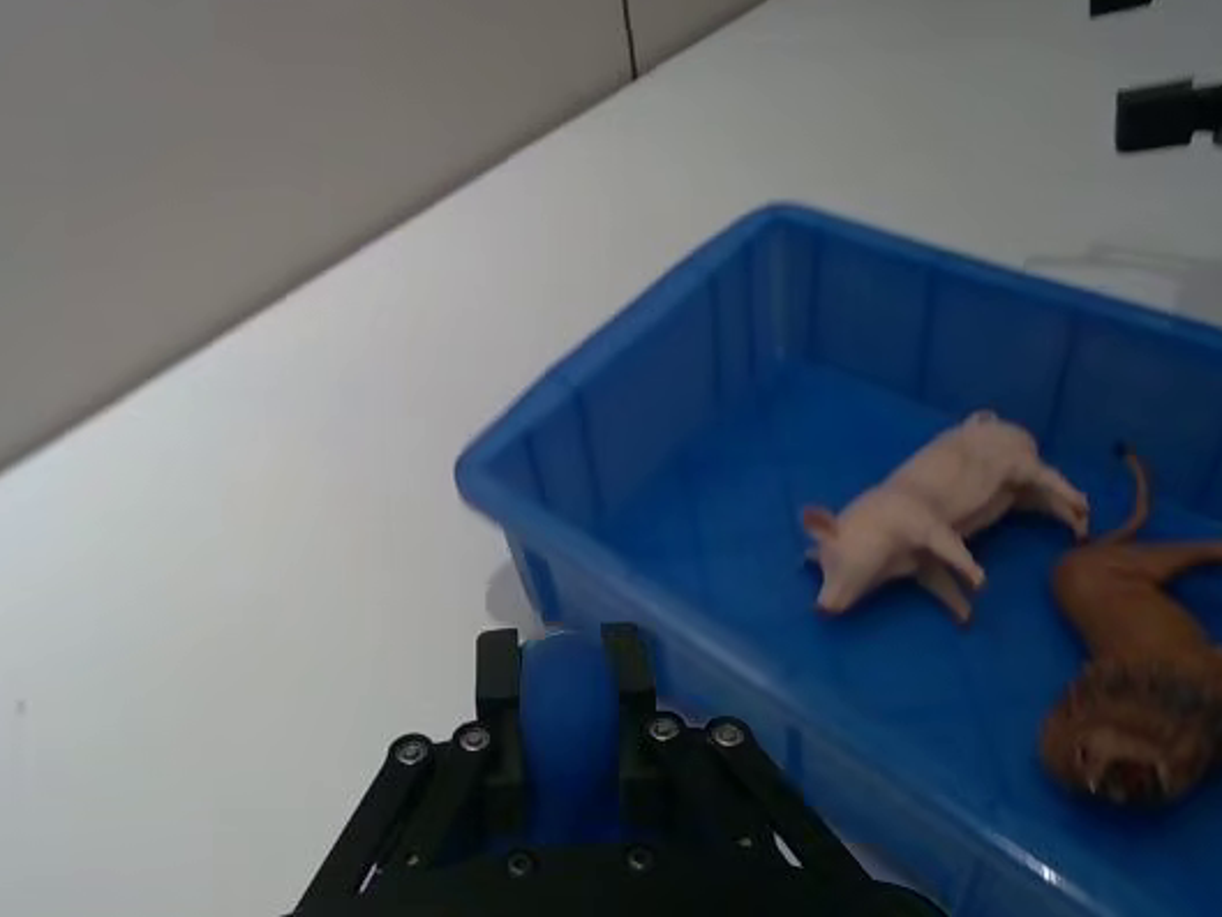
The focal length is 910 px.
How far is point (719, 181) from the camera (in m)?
0.535
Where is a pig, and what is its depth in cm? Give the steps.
Location: (978, 472)
Edge pixels: (815, 604), (1053, 471)
Size in pixels = sqrt((1053 - 815)^2 + (604 - 471)^2) = 273 px
Actual size: about 8.9 cm
Depth = focal length * actual size / size in pixels = 910 * 8.9 / 273 = 29.7 cm
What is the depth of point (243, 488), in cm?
40.6
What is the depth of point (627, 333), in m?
0.331
